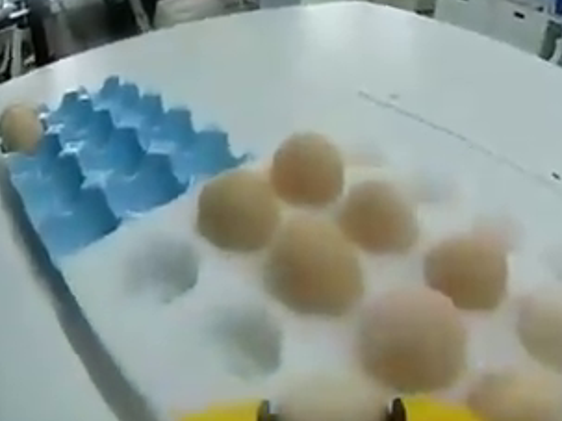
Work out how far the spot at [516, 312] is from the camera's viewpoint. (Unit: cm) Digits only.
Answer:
14.9
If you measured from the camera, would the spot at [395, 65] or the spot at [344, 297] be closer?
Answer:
spot at [344, 297]
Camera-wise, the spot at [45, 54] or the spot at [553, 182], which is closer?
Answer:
spot at [553, 182]
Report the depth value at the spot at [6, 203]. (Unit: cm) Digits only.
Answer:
26.4
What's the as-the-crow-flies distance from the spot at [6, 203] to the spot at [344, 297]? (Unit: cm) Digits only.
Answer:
27.9
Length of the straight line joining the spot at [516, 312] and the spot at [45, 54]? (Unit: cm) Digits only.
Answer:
92.3
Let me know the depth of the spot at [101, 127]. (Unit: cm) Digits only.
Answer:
29.2
